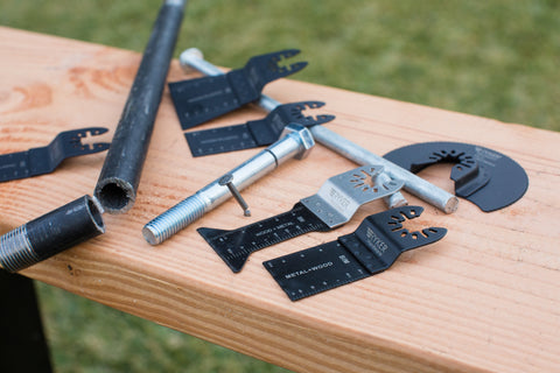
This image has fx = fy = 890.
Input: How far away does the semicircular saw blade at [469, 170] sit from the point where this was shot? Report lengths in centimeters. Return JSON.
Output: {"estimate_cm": 51.5}
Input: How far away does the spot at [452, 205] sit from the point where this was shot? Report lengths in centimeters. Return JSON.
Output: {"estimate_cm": 49.5}
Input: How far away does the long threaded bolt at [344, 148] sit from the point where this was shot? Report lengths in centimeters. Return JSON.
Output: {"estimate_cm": 54.0}
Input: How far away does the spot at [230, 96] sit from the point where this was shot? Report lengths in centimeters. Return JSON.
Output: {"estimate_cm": 58.8}
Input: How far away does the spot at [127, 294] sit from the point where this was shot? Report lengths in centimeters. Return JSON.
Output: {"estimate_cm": 47.0}
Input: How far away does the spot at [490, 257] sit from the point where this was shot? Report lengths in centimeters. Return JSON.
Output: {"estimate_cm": 46.8}
